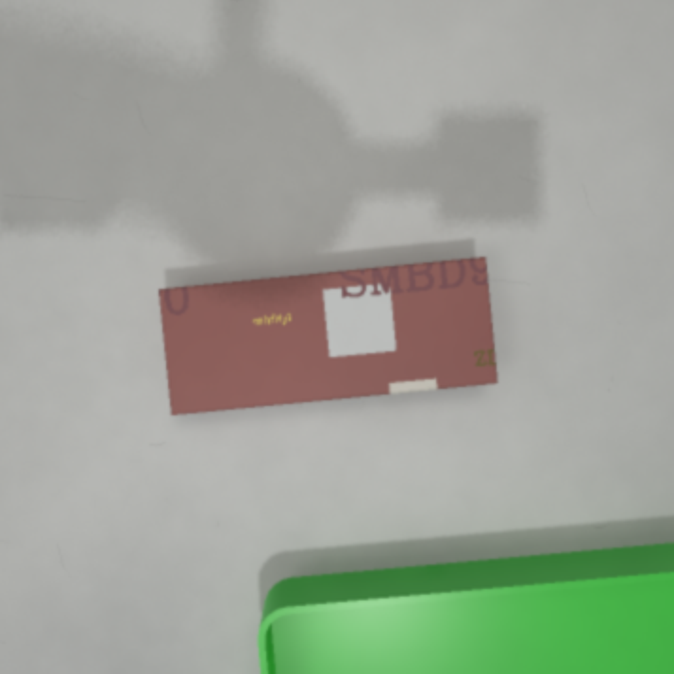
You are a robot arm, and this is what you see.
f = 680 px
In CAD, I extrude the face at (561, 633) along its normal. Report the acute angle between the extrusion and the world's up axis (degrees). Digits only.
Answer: 0
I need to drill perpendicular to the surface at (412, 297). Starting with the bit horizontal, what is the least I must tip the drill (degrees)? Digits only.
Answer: 90
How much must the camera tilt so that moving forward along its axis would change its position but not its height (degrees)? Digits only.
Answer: 87
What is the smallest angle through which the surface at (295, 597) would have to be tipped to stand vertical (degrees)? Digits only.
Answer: 1
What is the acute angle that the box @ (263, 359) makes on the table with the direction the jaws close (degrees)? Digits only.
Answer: 5
